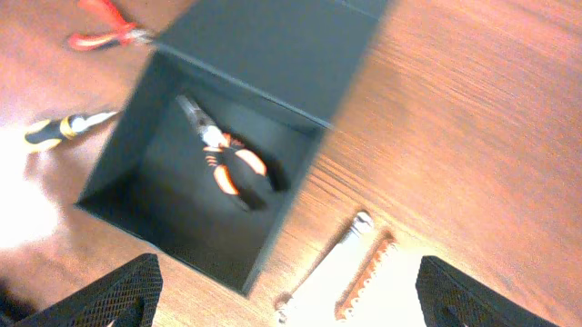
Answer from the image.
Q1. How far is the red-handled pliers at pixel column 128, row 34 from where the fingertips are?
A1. 408 millimetres

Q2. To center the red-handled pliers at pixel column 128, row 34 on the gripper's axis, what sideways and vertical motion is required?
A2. 211 millimetres to the left; 64 millimetres up

